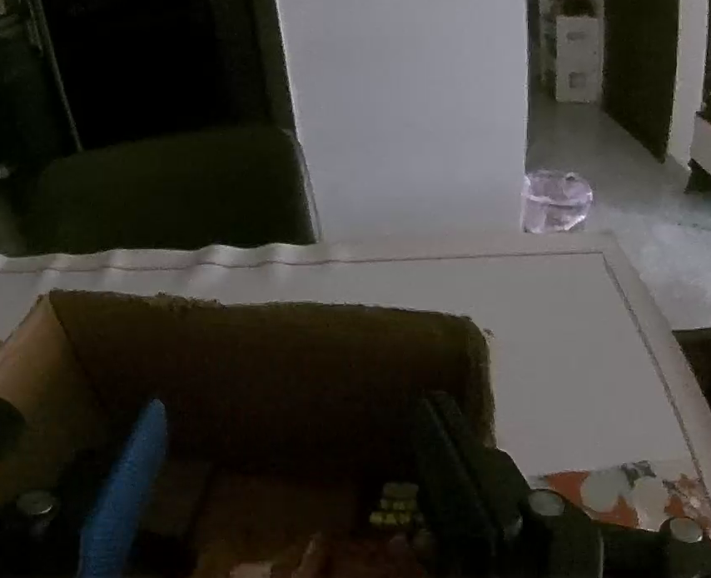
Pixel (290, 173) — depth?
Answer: 0.572 m
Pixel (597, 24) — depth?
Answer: 2.679 m
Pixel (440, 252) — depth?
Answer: 0.523 m
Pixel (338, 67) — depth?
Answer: 1.156 m
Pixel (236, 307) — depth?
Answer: 0.232 m
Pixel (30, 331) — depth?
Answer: 0.235 m
